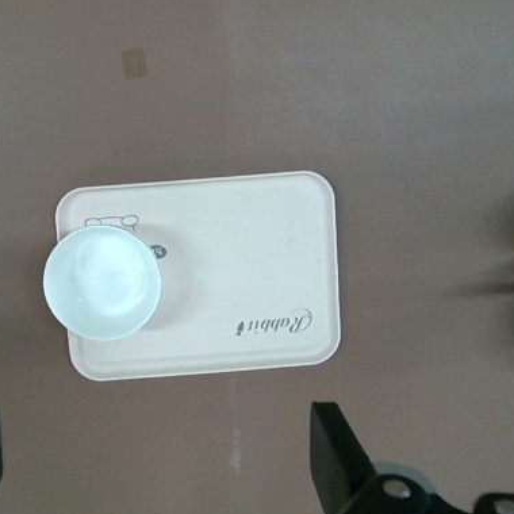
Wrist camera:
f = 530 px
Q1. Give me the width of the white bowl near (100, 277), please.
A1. About 11.8 cm

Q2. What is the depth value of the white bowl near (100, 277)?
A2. About 57.2 cm

